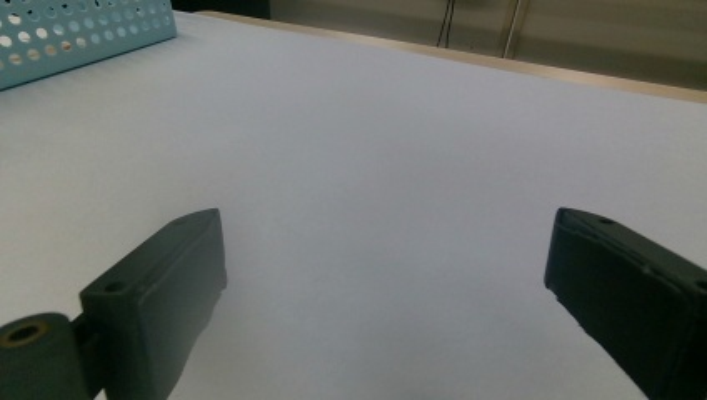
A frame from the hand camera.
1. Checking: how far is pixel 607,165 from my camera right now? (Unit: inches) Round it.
Roughly 10 in from the viewpoint.
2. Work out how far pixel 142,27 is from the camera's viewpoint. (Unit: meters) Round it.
Roughly 0.42 m from the viewpoint.
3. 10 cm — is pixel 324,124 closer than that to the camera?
No
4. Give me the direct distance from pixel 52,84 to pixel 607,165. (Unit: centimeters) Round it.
Roughly 48 cm.
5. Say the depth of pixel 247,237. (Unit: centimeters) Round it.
Approximately 19 cm.
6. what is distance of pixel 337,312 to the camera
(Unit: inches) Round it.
Estimated at 6 in.
